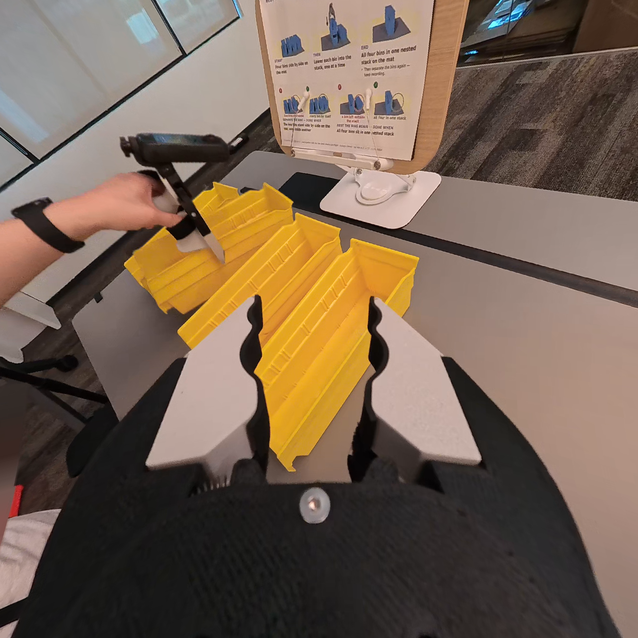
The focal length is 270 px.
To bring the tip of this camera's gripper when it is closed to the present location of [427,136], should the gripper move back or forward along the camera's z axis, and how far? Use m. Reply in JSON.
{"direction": "forward", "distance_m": 0.195}

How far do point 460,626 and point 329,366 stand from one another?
0.374 m

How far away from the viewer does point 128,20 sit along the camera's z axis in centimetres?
208.2

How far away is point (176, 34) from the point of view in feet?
7.554

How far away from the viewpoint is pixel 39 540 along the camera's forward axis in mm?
351

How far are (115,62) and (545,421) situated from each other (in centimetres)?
338.0

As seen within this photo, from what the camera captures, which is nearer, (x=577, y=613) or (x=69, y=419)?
(x=577, y=613)

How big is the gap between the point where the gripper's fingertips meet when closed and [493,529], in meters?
0.121

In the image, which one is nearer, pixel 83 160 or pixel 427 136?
pixel 427 136

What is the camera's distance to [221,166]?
2.760 m

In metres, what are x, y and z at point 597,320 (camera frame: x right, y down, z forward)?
(0.339, 0.002, 0.326)

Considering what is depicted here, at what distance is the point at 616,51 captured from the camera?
1642 millimetres

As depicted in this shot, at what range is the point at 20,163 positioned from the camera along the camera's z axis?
6.500 ft

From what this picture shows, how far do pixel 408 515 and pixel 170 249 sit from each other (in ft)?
1.848

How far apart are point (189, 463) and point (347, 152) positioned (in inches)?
19.05

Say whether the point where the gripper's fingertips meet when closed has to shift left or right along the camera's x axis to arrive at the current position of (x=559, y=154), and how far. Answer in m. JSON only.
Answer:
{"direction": "right", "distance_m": 1.244}

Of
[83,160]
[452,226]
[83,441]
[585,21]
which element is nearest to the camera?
[452,226]

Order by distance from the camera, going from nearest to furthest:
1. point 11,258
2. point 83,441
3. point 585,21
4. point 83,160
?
point 11,258 → point 83,441 → point 585,21 → point 83,160

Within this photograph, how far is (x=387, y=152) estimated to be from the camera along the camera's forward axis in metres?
0.387

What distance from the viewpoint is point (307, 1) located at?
0.360 metres

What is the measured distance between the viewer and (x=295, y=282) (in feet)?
1.299

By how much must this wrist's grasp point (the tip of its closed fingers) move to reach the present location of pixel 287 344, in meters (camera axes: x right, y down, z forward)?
(-0.041, 0.047, 0.212)

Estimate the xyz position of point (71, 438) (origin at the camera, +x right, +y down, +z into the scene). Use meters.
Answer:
(-1.402, 0.675, 1.517)

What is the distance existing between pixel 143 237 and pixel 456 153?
267.0 centimetres

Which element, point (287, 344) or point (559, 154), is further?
point (559, 154)

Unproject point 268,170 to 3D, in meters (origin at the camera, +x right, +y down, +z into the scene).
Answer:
(-0.150, -0.444, 0.800)

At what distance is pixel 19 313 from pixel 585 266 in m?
3.018
